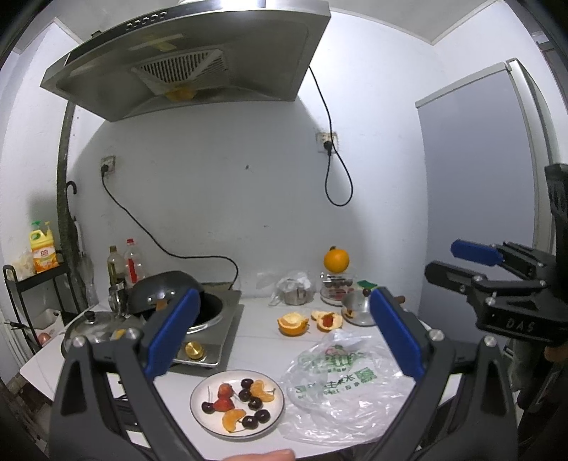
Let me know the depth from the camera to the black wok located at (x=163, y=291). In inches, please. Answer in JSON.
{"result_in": 22.3}
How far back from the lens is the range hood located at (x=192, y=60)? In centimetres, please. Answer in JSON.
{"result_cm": 49.6}
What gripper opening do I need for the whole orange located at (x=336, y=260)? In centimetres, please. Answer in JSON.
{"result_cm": 9.7}
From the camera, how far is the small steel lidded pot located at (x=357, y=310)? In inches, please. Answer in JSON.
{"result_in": 23.7}
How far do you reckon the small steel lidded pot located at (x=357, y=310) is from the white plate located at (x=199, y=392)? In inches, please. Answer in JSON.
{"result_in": 19.3}
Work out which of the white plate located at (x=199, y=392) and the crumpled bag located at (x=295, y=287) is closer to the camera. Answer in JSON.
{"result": "white plate"}
